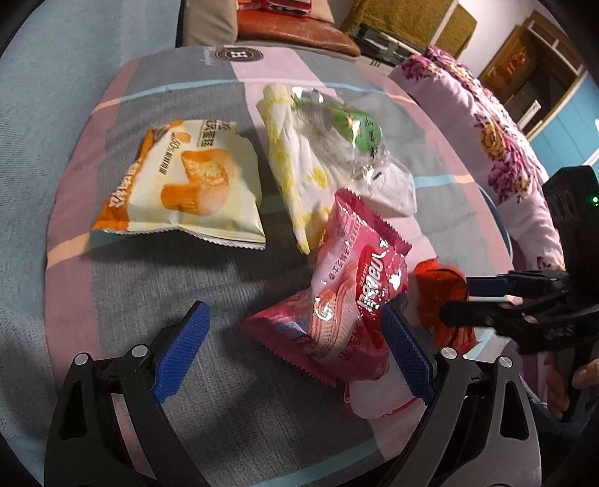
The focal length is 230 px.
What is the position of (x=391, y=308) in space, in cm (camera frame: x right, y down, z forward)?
(4.8, 3.1, 10.2)

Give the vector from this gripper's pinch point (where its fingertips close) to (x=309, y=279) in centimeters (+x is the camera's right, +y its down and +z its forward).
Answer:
(1.2, -1.0, 2.8)

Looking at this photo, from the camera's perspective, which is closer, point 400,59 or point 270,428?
point 270,428

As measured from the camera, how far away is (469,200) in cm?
28.0

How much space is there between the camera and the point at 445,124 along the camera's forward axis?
0.56m

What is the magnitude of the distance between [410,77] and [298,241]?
901 mm

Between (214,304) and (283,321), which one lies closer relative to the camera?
(283,321)

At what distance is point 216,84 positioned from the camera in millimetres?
229

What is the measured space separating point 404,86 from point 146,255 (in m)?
0.95

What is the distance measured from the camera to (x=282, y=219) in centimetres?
17.4

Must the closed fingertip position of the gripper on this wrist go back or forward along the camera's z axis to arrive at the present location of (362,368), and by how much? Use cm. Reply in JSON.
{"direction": "back", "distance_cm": 1.9}

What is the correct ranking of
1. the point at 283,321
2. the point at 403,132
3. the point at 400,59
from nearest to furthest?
the point at 283,321 → the point at 403,132 → the point at 400,59

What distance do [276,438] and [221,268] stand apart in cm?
12.1

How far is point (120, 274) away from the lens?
0.407 feet

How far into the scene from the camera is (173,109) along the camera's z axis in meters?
0.19

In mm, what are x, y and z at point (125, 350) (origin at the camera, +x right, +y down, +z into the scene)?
(-106, 68, 105)

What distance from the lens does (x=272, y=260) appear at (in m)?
0.16

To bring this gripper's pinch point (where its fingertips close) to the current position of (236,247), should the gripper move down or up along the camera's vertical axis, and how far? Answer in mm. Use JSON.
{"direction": "up", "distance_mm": 32}

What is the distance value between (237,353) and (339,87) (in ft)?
1.25

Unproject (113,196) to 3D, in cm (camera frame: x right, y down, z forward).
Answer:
(-11.1, -3.0, 10.9)

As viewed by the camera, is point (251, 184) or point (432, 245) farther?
point (432, 245)

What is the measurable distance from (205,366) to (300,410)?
0.07 meters

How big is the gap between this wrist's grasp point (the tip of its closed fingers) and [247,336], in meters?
0.04

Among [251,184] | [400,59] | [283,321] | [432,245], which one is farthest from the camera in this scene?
[400,59]

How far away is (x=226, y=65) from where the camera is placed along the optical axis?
10.25 inches

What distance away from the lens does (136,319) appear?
0.382ft

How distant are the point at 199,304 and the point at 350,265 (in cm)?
8.3
